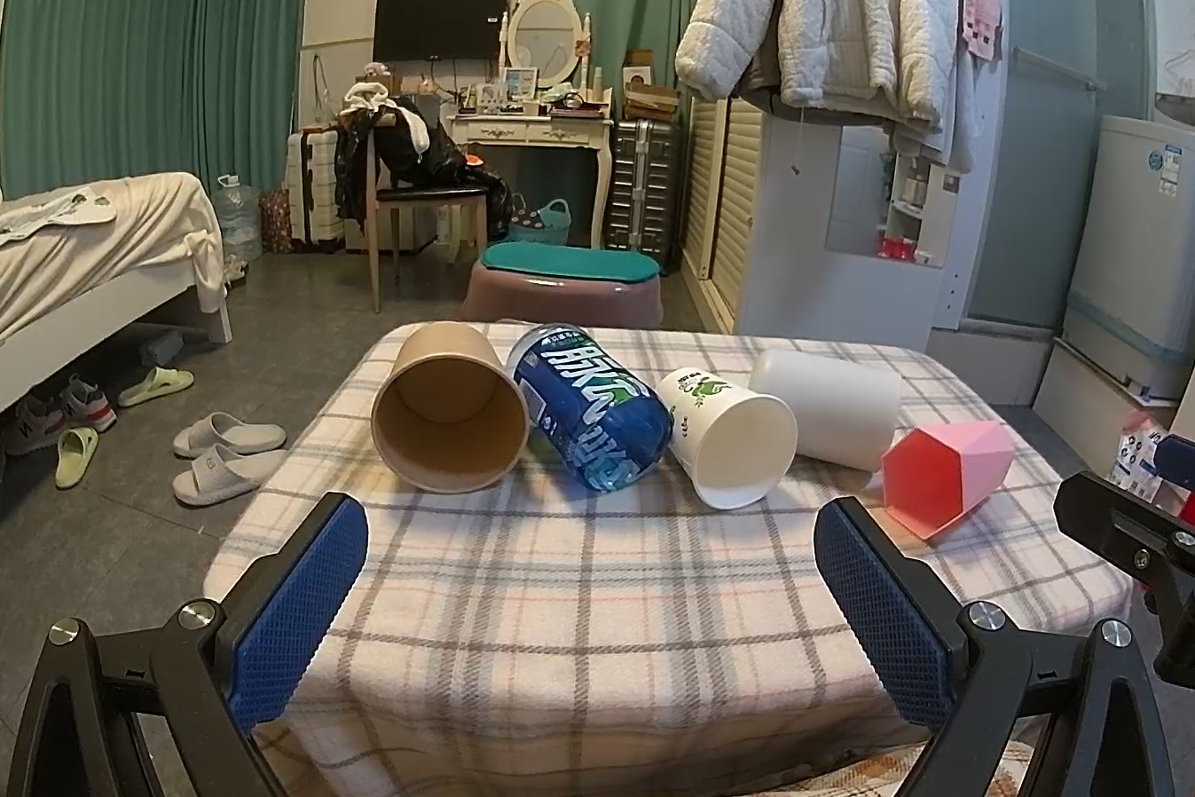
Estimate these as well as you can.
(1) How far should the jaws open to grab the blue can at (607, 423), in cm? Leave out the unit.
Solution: 6.0
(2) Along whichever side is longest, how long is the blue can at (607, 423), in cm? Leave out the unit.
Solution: 11.6
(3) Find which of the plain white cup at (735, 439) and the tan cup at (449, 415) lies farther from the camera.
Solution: tan cup
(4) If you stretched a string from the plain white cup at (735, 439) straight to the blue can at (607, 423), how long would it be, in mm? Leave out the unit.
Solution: 72
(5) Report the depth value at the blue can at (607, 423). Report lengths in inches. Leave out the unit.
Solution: 11.3
